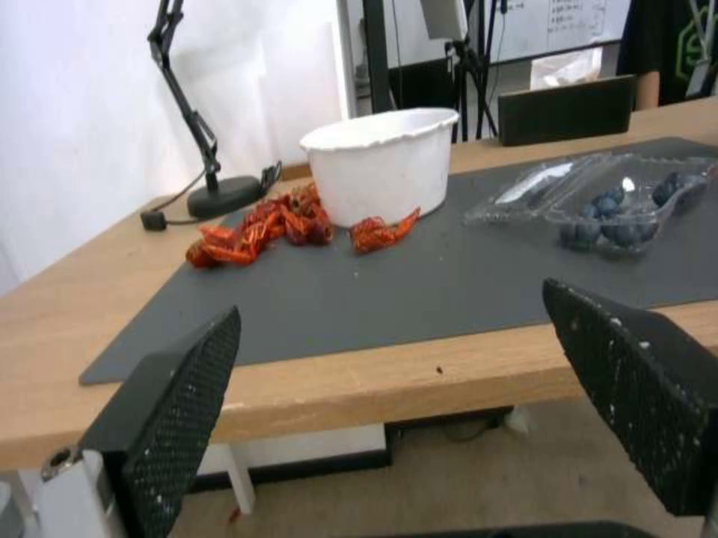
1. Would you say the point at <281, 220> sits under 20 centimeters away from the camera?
nope
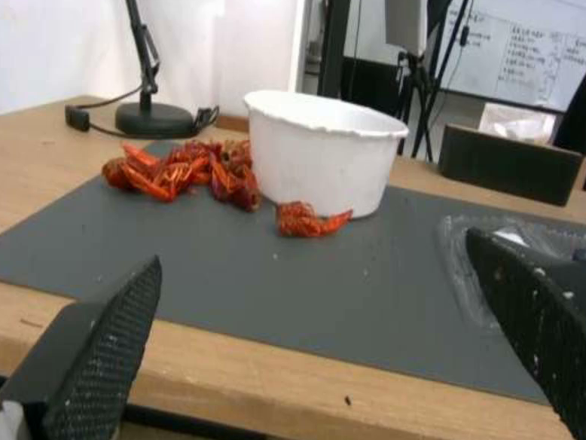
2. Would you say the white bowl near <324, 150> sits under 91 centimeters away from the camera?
yep
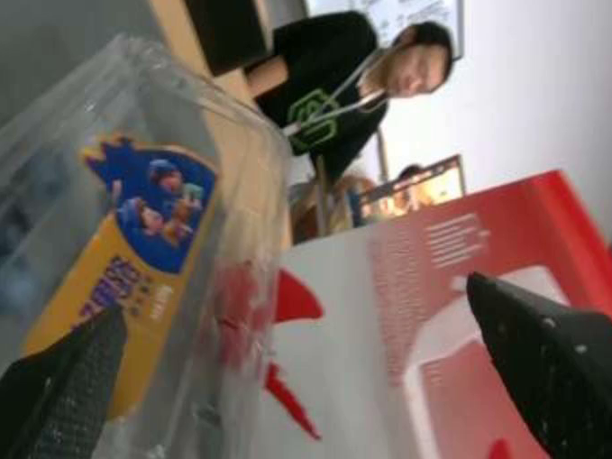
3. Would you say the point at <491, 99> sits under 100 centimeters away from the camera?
nope
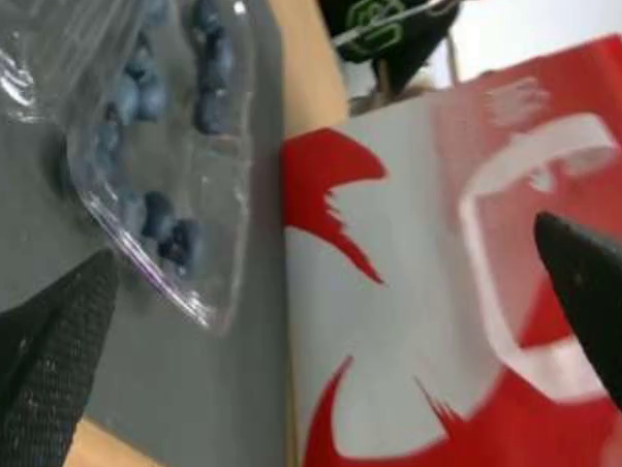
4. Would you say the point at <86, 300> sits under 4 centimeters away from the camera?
nope
